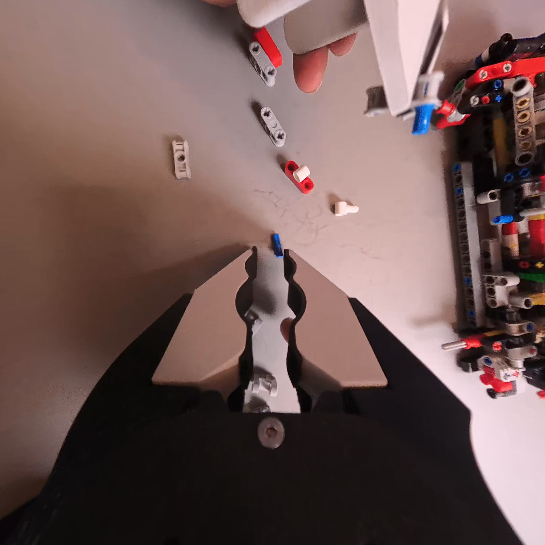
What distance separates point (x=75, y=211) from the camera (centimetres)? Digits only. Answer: 14.5
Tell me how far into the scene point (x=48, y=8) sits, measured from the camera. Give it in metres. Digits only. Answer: 0.135
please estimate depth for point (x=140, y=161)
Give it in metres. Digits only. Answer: 0.146
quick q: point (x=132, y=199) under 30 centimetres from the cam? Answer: Yes
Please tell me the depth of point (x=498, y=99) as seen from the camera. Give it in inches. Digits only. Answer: 5.4
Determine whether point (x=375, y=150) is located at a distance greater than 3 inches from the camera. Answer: Yes
